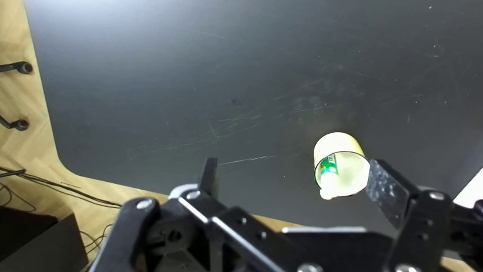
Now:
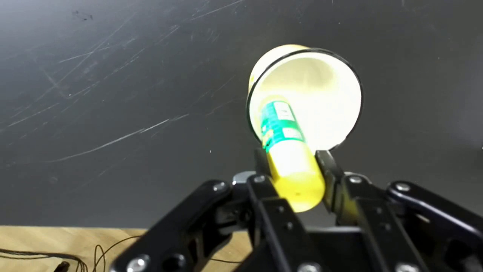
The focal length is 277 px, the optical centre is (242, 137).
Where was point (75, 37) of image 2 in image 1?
[229, 111]
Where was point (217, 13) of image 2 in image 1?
[305, 111]
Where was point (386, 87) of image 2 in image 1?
[394, 160]
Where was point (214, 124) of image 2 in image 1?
[291, 162]
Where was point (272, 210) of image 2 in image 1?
on the gripper
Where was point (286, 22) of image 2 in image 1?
[341, 121]
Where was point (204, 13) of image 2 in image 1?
[298, 110]
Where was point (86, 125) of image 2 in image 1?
[221, 151]
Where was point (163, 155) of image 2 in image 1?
[258, 173]
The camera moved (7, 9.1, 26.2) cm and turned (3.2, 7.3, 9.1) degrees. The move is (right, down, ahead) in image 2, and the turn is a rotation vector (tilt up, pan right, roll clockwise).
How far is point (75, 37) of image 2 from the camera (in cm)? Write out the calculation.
In image 1: (229, 111)
Lens distortion: small
With the camera's turn undone = (229, 111) rotated by (-3.2, -7.3, -9.1) degrees = (191, 131)
Parallax in x = 191 - 75 = 116 px
Pixels from centre = 191 - 242 = -51 px
Depth = (focal length · move right - pixels from centre · move ahead) / parallax = (277 · 7 - (-51) · 26.2) / 116 = (1939 - (-1336.2)) / 116 = 3275.2 / 116 = 28.2 cm
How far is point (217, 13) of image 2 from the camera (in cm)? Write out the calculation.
In image 1: (305, 111)
Lens distortion: small
With the camera's turn undone = (305, 111) rotated by (-3.2, -7.3, -9.1) degrees = (265, 120)
Parallax in y = 120 - 13 = 107 px
Pixels from centre = 120 - 137 = -17 px
Depth = (focal length · move down - pixels from centre · move ahead) / parallax = (277 · 9.1 - (-17) · 26.2) / 107 = (2520.7 - (-445.4)) / 107 = 2966.1 / 107 = 27.7 cm
